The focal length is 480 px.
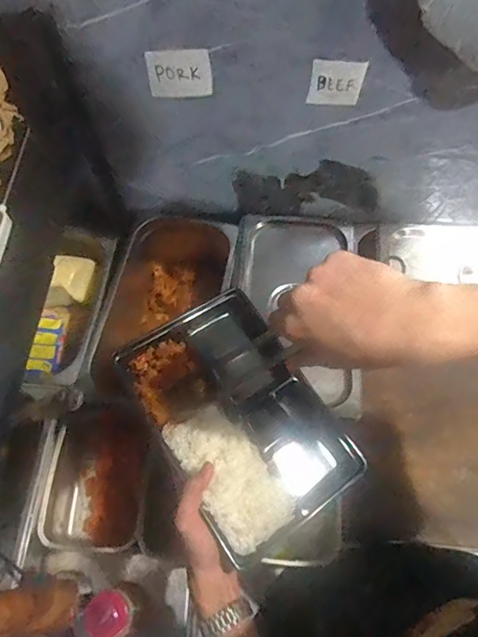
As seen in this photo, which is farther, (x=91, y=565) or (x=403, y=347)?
(x=91, y=565)

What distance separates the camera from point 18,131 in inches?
22.28

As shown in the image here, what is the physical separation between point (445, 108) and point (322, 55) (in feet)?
0.535

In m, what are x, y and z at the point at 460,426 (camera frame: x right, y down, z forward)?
(0.337, 0.164, 0.722)

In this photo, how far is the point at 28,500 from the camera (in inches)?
22.20

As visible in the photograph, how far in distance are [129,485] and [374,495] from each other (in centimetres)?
34.9

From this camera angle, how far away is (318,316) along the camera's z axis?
34.6 centimetres

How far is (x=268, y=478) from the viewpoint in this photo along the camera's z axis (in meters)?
0.525

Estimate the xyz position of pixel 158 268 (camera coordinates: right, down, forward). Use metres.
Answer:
(-0.143, -0.089, 0.848)

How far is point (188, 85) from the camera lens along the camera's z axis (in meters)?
0.566

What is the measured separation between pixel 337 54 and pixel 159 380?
41.2cm

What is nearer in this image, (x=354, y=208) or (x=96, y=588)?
(x=96, y=588)

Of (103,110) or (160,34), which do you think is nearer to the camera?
(160,34)

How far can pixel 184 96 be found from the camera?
57.8cm

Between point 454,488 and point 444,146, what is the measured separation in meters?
0.472

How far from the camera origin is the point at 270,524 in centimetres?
50.8

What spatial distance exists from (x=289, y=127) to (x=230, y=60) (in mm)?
115

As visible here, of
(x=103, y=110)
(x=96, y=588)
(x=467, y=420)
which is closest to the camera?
(x=103, y=110)

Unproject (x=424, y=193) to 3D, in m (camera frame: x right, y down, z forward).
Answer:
(0.270, -0.182, 0.691)

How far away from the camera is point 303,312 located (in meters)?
0.351

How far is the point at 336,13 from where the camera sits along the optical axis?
48.4 centimetres

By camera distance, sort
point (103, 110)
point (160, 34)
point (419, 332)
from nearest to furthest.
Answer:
1. point (419, 332)
2. point (160, 34)
3. point (103, 110)

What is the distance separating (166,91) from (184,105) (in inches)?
1.06
